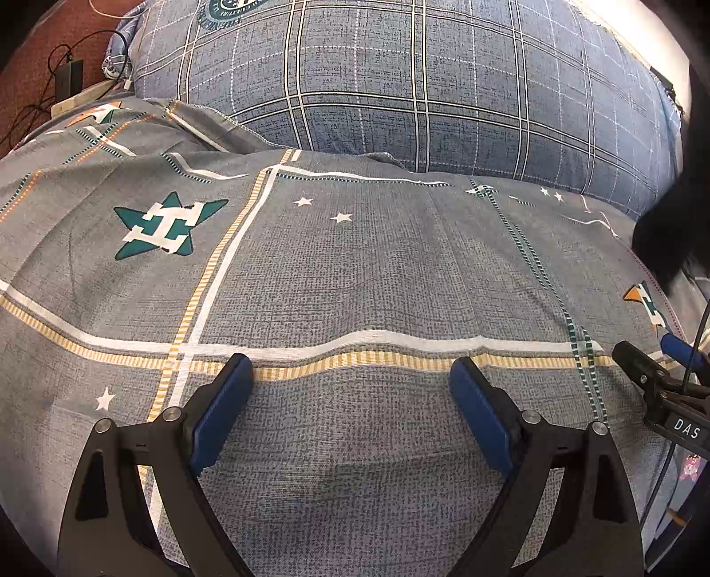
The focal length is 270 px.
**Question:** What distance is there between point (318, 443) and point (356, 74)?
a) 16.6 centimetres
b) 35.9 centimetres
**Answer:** b

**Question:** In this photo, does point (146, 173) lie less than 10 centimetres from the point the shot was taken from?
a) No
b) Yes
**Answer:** a

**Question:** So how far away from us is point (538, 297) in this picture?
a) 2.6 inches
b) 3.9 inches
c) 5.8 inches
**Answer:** c

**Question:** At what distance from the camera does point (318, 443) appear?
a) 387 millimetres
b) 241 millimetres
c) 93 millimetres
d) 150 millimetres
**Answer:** c

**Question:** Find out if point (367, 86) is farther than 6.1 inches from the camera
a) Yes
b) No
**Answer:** a

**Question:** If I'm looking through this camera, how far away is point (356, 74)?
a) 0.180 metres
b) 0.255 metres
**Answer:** b

